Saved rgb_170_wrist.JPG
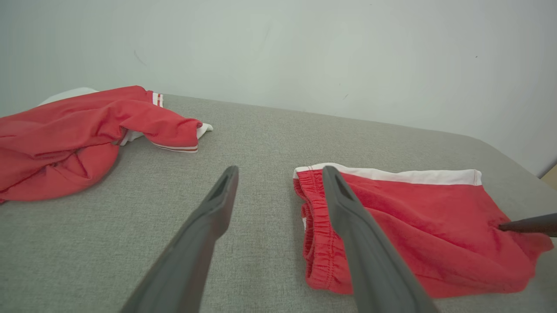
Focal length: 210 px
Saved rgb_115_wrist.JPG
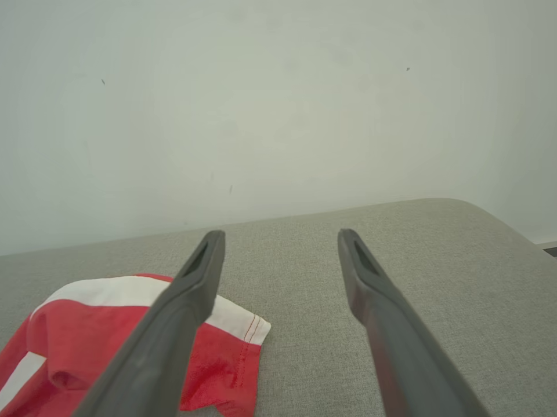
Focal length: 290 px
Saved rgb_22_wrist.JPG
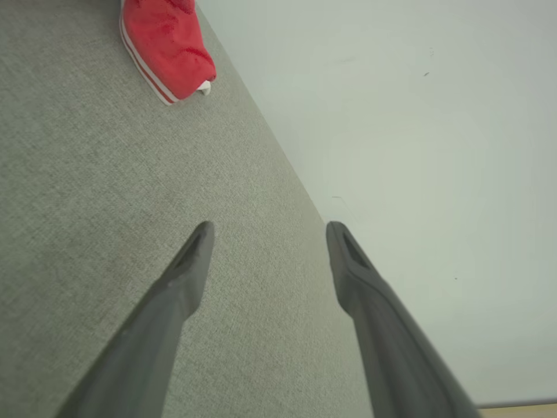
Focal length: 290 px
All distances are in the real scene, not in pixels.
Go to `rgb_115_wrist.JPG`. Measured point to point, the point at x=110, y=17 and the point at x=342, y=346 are 0.597 meters apart.
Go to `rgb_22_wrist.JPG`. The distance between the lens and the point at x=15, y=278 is 0.097 meters.
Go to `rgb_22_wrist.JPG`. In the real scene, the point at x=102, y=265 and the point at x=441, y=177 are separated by 0.629 meters, point to point.
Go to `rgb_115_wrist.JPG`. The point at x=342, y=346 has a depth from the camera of 0.248 meters.
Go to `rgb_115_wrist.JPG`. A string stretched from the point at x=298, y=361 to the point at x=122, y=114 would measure 0.524 meters.
